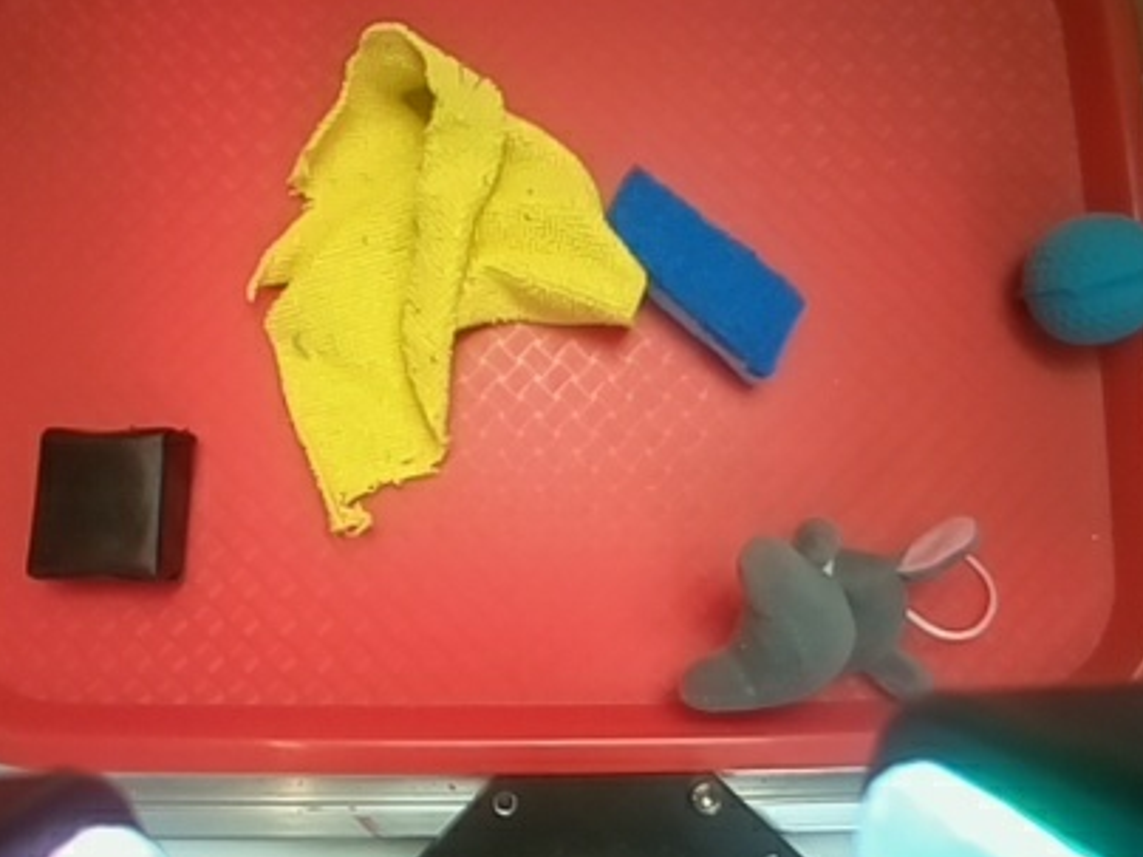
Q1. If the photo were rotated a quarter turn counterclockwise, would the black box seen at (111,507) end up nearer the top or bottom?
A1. Bottom.

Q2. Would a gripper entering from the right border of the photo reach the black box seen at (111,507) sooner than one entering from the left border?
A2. No.

